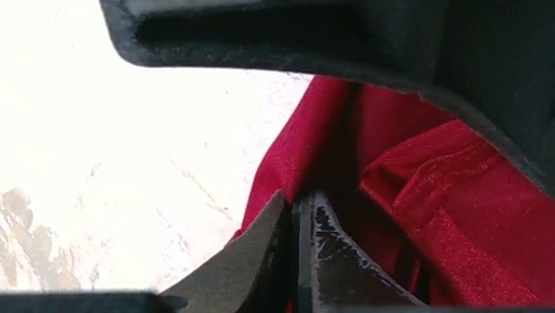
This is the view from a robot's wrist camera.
For alignment with the cloth located at (483, 244), the direction of travel is right.
